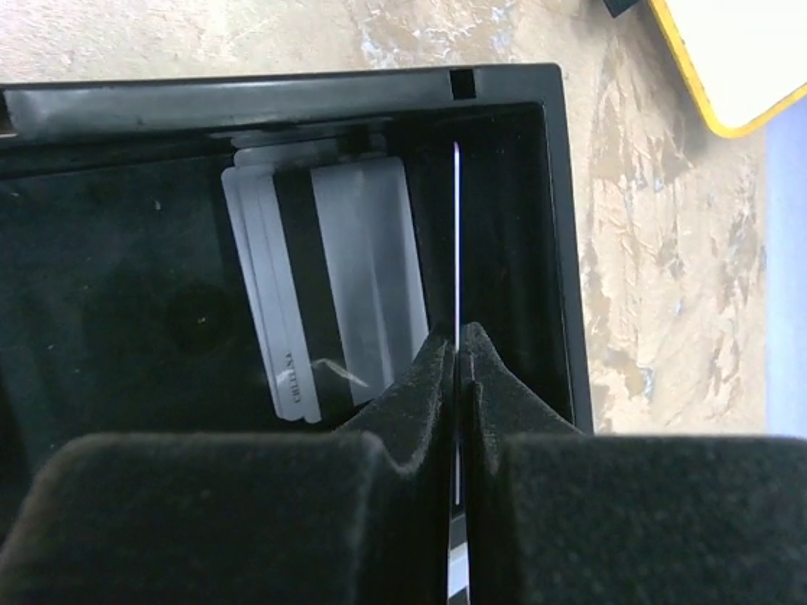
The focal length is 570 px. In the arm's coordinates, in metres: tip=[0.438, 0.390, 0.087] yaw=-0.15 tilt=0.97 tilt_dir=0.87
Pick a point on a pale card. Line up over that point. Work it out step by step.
Pale card: pixel (329, 267)
Going straight down, the gripper lands at: (351, 303)
Offset right in the image ~ -0.007 m
Offset up in the image ~ 0.013 m
Image right, in the arm's axes = (cos(yaw), sin(yaw)) = (cos(-0.15), sin(-0.15)) = (0.989, -0.149)
Image up, in the arm's axes = (-sin(yaw), cos(yaw)) = (0.149, 0.989)
Move = offset right * image right + offset up * image up = -0.007 * (0.989, -0.149) + 0.013 * (0.149, 0.989) = (-0.005, 0.014) m
New position = tip + move = (0.438, 0.390) + (-0.005, 0.014) = (0.433, 0.404) m
Distance to move = sqrt((-0.005)**2 + 0.014**2) = 0.015 m
Lined up before the move (within 0.02 m)? 0.015 < 0.02, so yes
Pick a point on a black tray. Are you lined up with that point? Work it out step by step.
Black tray: pixel (563, 251)
Going straight down, the gripper lands at: (351, 303)
Offset right in the image ~ 0.030 m
Offset up in the image ~ 0.021 m
Image right, in the arm's axes = (cos(yaw), sin(yaw)) = (cos(-0.15), sin(-0.15)) = (0.989, -0.149)
Image up, in the arm's axes = (-sin(yaw), cos(yaw)) = (0.149, 0.989)
Move = offset right * image right + offset up * image up = 0.030 * (0.989, -0.149) + 0.021 * (0.149, 0.989) = (0.033, 0.016) m
New position = tip + move = (0.438, 0.390) + (0.033, 0.016) = (0.471, 0.406) m
Distance to move = sqrt(0.033**2 + 0.016**2) = 0.037 m
Lined up (within 0.02 m)? 0.037 >= 0.02, so no
